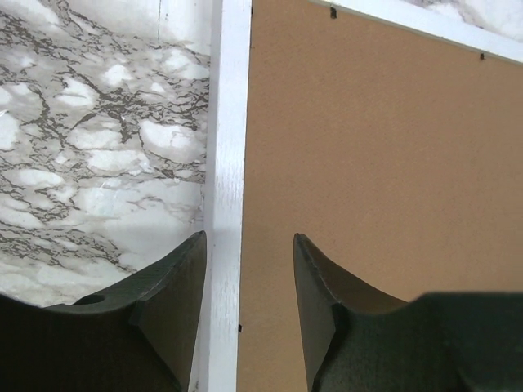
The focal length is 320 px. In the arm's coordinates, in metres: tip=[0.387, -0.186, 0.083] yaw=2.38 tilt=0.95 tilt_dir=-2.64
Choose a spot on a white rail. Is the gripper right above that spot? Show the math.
White rail: pixel (227, 163)
Where the gripper would land: (223, 232)
Gap right in the picture ≈ 0.002 m
Gap up in the picture ≈ 0.040 m
Picture right, in the arm's axes = (cos(yaw), sin(yaw)) = (cos(2.38), sin(2.38)) = (-0.724, 0.690)
Picture up, in the arm's axes = (-sin(yaw), cos(yaw)) = (-0.690, -0.724)
Move = gap right × picture right + gap up × picture up = 0.002 × (-0.724, 0.690) + 0.040 × (-0.690, -0.724) = (-0.029, -0.028) m
Goal = tip + move = (0.387, -0.186) + (-0.029, -0.028) = (0.358, -0.214) m
Distance to move = √((-0.029)² + (-0.028)²) = 0.040 m
Lined up (within 0.02 m)? 0.040 ≥ 0.02, so no
